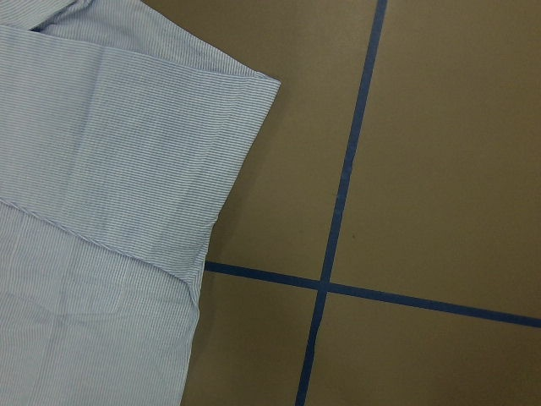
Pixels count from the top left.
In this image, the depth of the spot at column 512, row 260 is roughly 16.3 inches.
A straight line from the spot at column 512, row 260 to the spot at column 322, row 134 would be 9.6 inches long.
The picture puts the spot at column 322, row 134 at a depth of 15.7 inches.
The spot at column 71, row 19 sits 15.1 inches from the camera.
